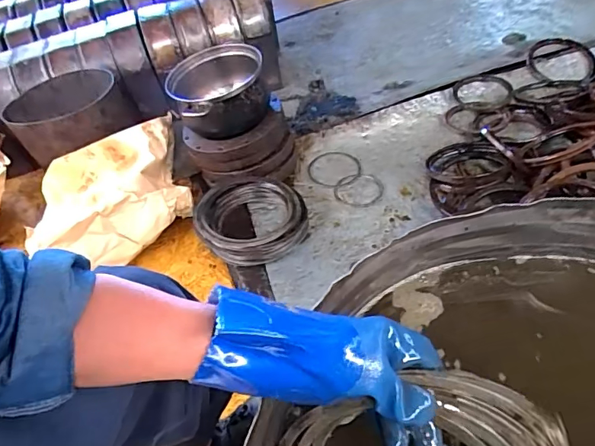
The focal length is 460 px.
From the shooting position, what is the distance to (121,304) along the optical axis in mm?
338

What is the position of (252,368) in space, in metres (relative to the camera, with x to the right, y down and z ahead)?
(-0.033, 0.108, 0.339)

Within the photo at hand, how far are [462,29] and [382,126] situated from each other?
2.417ft

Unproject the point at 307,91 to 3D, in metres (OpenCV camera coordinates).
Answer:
(0.030, -0.401, 1.394)

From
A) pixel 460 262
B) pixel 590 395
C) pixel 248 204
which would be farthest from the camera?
pixel 248 204

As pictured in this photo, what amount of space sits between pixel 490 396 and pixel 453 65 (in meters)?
1.301

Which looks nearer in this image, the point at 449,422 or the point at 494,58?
the point at 449,422

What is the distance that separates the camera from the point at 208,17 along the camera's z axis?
130.6cm

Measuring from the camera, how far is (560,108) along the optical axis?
1138 mm

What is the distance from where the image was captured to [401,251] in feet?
1.647

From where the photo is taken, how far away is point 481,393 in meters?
0.366

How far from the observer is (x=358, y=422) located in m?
0.447

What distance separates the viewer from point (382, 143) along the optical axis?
1161 mm

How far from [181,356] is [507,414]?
25.8cm

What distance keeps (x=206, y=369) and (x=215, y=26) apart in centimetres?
117.9

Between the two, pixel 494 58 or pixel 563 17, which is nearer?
pixel 494 58

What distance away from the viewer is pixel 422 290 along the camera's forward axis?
0.539 metres

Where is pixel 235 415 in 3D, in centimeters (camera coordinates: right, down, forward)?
(-8.9, 27.7, 65.9)

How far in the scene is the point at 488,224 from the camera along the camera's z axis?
509mm

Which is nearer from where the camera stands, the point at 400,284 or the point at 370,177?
the point at 400,284

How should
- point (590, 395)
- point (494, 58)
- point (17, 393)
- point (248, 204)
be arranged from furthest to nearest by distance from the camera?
point (494, 58) → point (248, 204) → point (590, 395) → point (17, 393)

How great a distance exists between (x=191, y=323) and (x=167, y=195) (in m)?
0.699

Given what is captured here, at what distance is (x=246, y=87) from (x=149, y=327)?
2.324 feet
